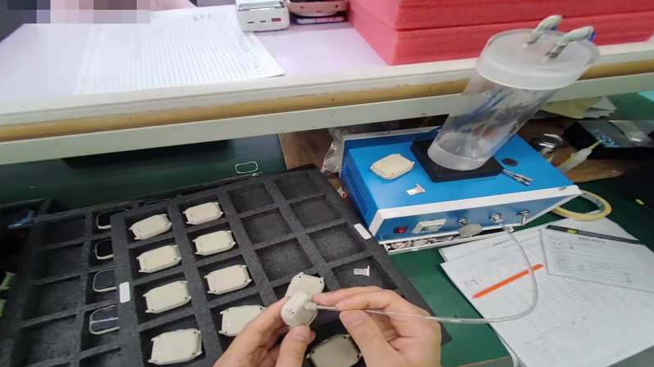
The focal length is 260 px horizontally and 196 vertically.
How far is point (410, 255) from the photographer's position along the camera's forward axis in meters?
0.383

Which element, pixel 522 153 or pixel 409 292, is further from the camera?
pixel 522 153

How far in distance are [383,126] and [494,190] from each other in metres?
0.226

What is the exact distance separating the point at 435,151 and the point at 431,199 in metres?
0.083

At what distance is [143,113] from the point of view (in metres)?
0.257

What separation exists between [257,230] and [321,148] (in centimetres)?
28.3

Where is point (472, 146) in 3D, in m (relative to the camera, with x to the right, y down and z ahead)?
(0.162, -0.052, 0.317)

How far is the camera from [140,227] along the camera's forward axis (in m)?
0.345

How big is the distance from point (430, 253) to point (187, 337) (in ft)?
1.141

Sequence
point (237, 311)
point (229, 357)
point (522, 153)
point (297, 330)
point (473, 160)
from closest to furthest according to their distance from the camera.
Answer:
point (229, 357), point (297, 330), point (237, 311), point (473, 160), point (522, 153)

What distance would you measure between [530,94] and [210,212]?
15.05 inches

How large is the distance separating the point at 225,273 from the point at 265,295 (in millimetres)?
63

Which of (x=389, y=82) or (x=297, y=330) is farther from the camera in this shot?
(x=389, y=82)

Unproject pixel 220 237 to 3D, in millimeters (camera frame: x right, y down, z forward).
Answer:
(-143, 95, 334)

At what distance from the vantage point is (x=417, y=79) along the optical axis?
0.968 ft

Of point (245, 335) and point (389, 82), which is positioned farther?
point (389, 82)

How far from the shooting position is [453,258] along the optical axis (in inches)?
14.69

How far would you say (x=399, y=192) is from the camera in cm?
32.3

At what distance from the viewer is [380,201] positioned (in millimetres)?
315

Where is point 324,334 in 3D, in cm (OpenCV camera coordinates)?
(-0.2, 21.1, 24.5)

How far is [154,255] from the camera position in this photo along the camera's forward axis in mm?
311

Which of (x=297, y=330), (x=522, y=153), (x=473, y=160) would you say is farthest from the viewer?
(x=522, y=153)

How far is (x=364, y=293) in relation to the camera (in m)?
0.195
